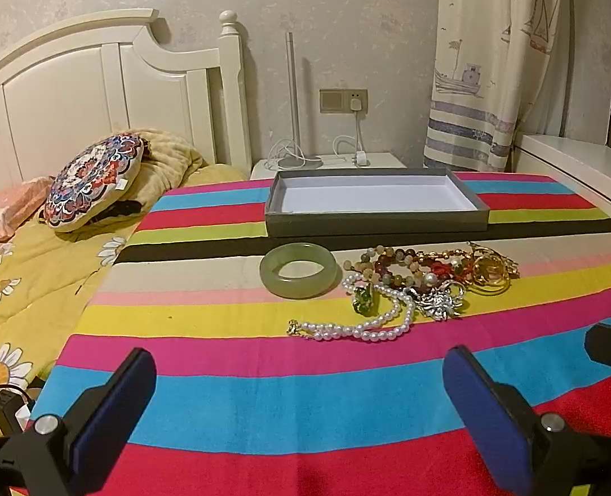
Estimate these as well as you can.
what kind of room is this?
It looks like a bedroom, with a white-headboard bed at the left and a curtain at the right.
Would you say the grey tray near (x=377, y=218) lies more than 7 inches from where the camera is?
yep
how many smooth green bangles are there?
Just one.
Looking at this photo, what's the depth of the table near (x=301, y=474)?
7.2 inches
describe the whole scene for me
A shallow grey box with a pale interior sits on a brightly striped cloth, with a green bangle, a string of white pearls and a cluster of beaded and metal jewelry in front of it. Behind are a bed with yellow bedding and a patterned cushion, a wall socket with a plug in it, and a curtain with sailboats on it. Two dark gripper fingers show at the bottom of the view.
